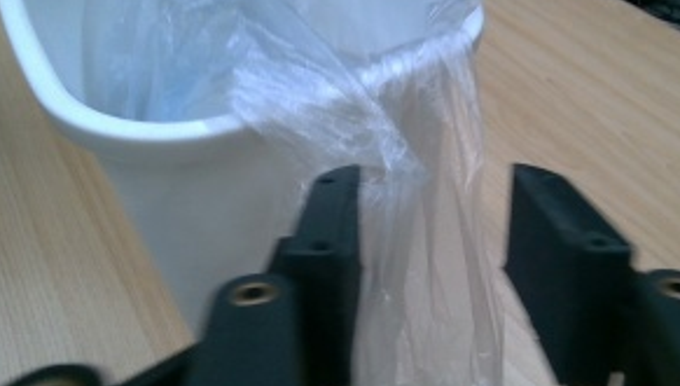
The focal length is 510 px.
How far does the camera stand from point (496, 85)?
0.385 meters

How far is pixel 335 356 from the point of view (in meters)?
0.076

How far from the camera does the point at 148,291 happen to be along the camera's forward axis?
26.6cm

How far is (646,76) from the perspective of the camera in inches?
15.78

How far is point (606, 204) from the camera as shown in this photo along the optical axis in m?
0.307

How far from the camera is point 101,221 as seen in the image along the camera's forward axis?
29.4 centimetres

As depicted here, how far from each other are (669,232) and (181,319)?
0.283 meters

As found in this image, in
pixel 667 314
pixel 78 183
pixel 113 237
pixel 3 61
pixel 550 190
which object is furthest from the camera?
pixel 3 61

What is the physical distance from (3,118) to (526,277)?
36.5 centimetres

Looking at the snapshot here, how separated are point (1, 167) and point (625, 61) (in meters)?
0.466

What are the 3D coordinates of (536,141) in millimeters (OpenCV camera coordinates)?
(138, -36, 343)

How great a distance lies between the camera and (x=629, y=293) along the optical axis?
6.9cm

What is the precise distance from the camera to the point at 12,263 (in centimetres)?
27.6

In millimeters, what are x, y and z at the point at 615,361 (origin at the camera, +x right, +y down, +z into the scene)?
(42, 26, 73)

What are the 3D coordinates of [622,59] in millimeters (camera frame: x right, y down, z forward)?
(249, -117, 417)

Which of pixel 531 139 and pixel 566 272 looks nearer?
pixel 566 272

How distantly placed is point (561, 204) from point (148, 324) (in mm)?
222

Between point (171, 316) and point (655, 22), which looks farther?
point (655, 22)

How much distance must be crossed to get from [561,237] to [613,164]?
0.986 ft

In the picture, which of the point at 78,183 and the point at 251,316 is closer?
the point at 251,316

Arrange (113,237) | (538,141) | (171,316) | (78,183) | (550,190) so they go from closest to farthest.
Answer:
(550,190) < (171,316) < (113,237) < (78,183) < (538,141)

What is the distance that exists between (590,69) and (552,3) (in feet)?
0.362

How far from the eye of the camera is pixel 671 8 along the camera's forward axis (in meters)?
1.779
